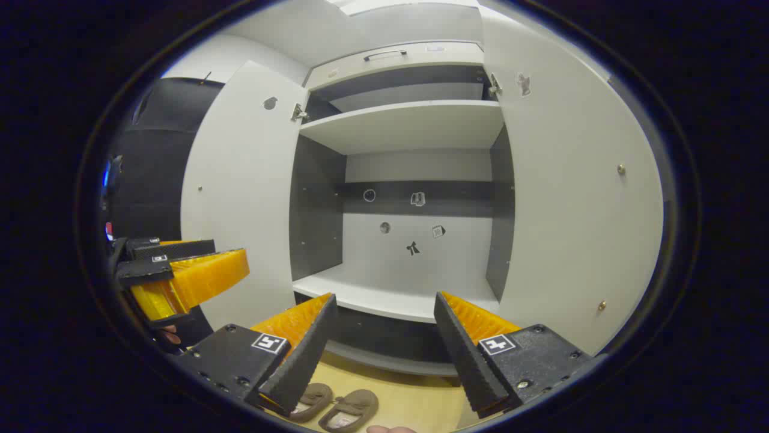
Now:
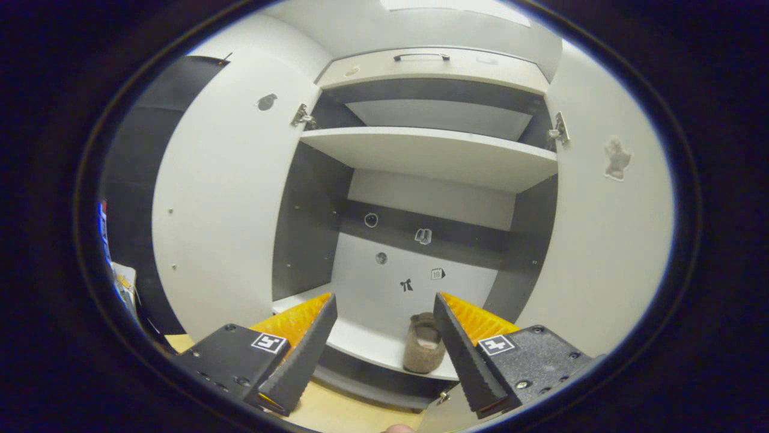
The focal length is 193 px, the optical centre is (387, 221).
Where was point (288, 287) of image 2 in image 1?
[306, 269]
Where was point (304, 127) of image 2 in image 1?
[301, 122]
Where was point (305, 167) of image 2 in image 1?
[307, 157]
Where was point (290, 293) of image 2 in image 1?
[308, 273]
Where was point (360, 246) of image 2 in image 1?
[364, 221]
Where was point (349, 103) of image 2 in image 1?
[333, 100]
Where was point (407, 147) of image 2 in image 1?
[386, 122]
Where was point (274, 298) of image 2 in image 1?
[293, 279]
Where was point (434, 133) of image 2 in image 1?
[403, 106]
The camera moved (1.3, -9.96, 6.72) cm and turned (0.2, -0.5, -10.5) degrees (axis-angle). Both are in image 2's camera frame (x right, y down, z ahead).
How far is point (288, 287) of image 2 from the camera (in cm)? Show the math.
Match in image 1: (306, 269)
Lens distortion: too large to triangulate
Estimated depth ≈ 42.3 cm
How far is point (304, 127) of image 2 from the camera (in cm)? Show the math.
Match in image 1: (301, 122)
Lens distortion: too large to triangulate
Estimated depth ≈ 34.4 cm
